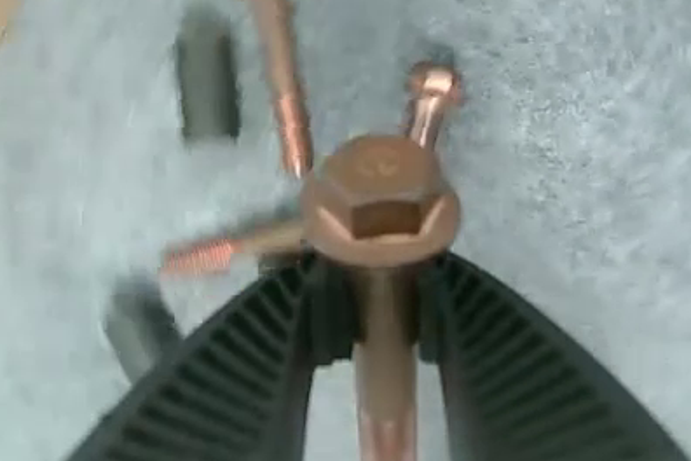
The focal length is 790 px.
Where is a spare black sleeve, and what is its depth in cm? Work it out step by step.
Location: (206, 82)
Edge pixels: (177, 75), (236, 69)
Size in the image = sqrt((236 - 177)**2 + (75 - 69)**2) = 59 px
True size ~ 1.8 cm
Depth = focal length * true size / size in the image = 790 * 1.8 / 59 = 24.1 cm
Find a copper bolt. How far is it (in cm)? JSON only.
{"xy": [379, 206], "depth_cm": 10.2}
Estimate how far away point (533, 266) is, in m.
0.258
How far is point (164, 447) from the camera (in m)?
0.083
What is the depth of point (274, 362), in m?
0.100
